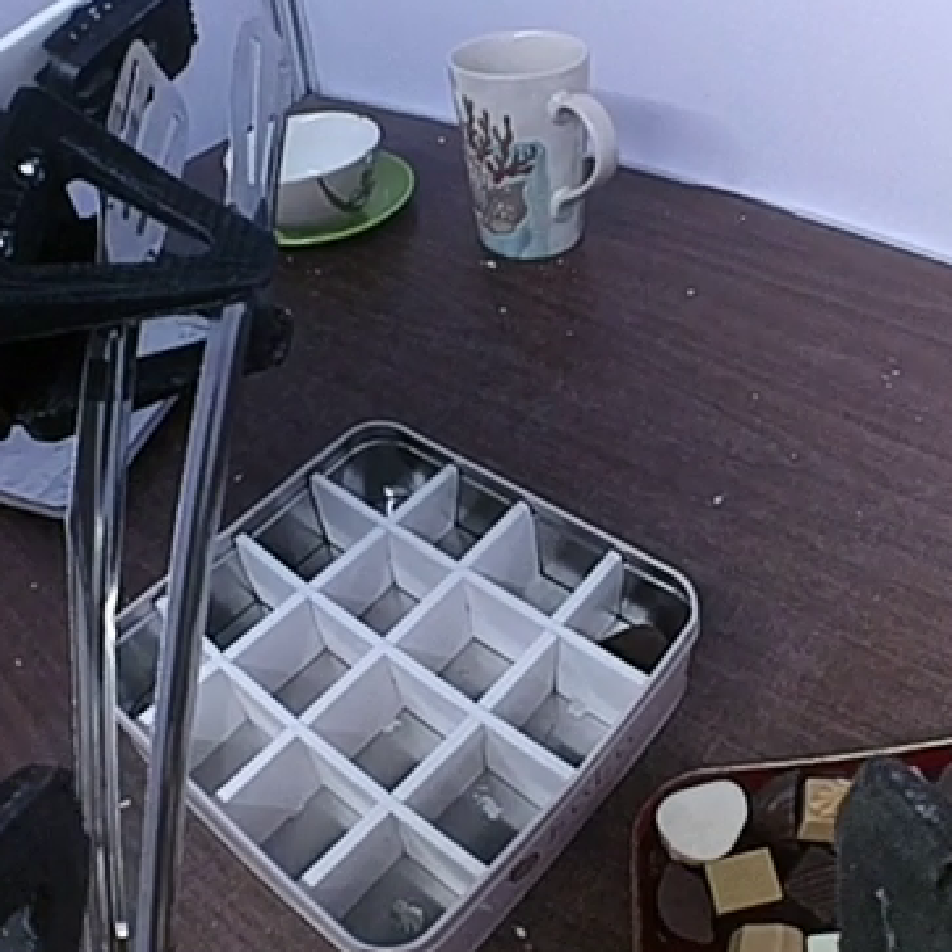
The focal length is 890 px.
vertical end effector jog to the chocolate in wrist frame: 18.3cm down.
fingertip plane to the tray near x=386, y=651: 18.5cm.
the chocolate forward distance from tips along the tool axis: 10.0cm.
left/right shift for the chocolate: 10.2cm right.
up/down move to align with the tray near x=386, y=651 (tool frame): 14.4cm down.
